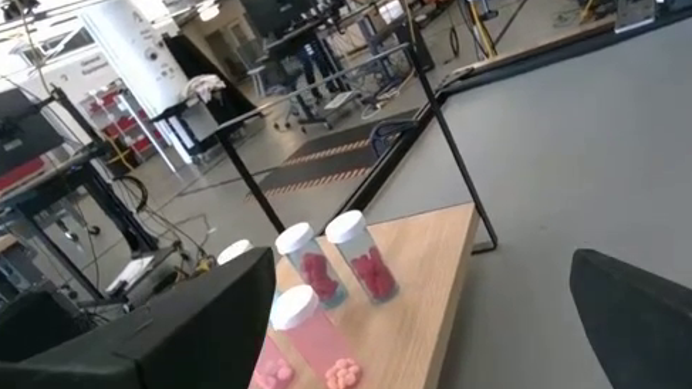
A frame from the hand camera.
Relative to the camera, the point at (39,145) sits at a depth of 223.0cm.
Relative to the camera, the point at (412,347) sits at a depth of 25.5cm.
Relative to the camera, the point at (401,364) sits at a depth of 25.0cm.
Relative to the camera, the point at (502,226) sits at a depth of 36.4cm.
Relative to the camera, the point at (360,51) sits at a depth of 372.8cm.
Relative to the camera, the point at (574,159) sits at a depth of 37.9cm.
